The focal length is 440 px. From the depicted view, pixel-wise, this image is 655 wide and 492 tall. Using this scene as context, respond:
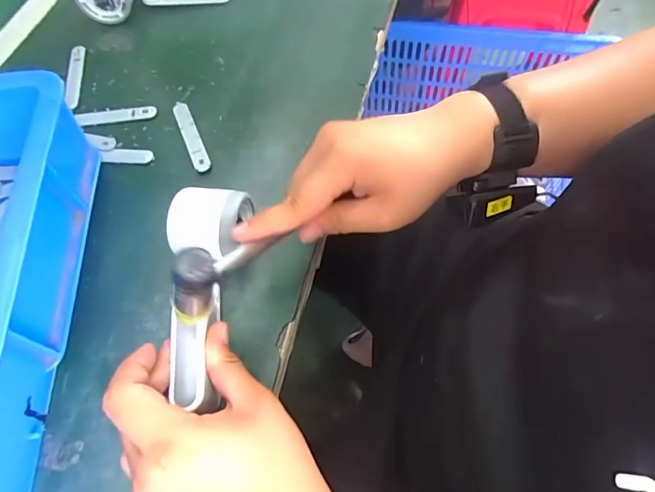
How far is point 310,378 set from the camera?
3.292 ft

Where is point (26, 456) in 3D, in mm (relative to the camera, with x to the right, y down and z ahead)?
(-198, 139, 290)

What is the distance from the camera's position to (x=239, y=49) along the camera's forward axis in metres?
0.50

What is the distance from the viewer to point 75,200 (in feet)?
1.24

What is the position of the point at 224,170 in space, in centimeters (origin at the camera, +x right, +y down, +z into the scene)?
(-9.5, -7.0, 40.7)

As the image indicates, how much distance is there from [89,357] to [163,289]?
73 millimetres

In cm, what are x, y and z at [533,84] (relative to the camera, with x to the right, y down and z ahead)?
(15.7, -12.2, 33.5)

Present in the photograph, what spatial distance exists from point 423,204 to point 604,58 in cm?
19.5

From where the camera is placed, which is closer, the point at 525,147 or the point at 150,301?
the point at 525,147

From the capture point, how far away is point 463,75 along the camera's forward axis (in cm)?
107.3

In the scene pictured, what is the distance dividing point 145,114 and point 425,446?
40.3cm

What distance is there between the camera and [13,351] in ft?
0.97

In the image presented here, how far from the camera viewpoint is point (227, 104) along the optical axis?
44.8 cm

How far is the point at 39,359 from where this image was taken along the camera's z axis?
0.31 metres

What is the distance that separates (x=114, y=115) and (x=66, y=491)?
33.6cm

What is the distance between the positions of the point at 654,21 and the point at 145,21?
1760mm

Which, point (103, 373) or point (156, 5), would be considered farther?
point (156, 5)

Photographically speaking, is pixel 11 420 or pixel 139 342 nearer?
pixel 11 420

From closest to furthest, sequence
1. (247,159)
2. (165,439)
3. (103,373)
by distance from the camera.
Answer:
(165,439) → (103,373) → (247,159)

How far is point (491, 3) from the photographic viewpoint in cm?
97.7

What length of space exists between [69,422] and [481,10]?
3.554 feet

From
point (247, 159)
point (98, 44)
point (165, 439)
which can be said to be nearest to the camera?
point (165, 439)

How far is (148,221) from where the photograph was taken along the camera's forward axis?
1.282ft
